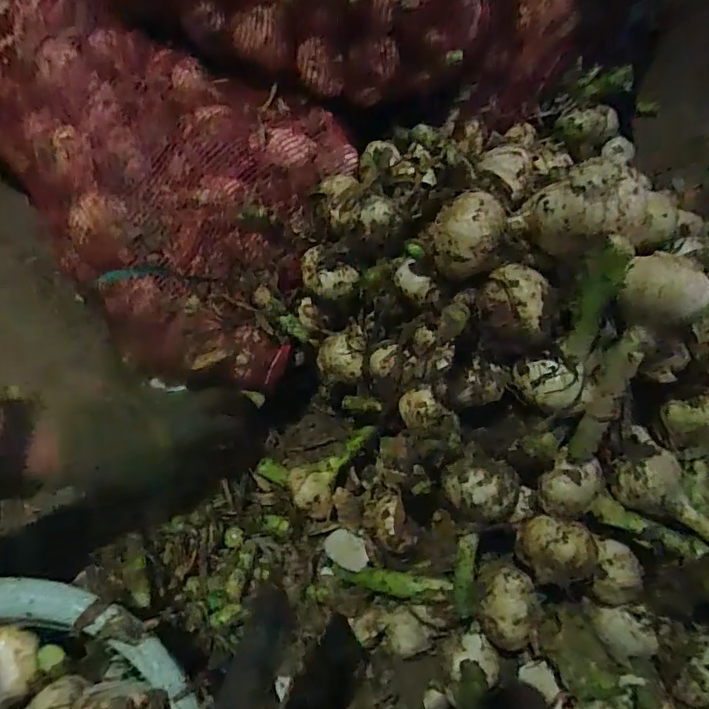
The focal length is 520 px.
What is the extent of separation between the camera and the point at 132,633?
14.53 inches

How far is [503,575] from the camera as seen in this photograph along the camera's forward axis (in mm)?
409

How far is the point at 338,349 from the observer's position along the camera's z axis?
49.0 centimetres

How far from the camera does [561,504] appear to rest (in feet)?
1.170

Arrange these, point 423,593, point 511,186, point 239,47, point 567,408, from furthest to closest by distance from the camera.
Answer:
point 239,47 → point 423,593 → point 511,186 → point 567,408

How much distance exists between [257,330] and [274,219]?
0.104 m

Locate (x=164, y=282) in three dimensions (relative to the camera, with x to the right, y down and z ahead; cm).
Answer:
(-17.1, -6.5, 46.5)

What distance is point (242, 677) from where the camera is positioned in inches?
17.13

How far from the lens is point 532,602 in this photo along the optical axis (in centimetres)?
39.9

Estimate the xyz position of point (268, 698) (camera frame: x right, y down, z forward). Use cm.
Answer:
(-7.2, 28.7, 43.0)

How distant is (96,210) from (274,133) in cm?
17.8

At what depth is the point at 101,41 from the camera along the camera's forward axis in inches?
21.40

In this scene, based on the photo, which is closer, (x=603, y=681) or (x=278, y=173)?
(x=603, y=681)

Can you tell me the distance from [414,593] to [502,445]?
15.6 centimetres

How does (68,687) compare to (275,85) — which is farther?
(275,85)

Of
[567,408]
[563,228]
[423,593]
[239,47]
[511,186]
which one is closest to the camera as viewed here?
[563,228]

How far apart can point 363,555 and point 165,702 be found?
7.42 inches

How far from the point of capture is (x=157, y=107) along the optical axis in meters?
0.500

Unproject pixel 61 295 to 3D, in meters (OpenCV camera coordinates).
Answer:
(-0.352, -0.071, 0.621)

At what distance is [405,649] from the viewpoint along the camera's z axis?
44.9 cm

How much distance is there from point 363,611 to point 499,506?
18.4cm

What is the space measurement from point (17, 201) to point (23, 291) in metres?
0.143

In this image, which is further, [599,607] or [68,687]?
[599,607]
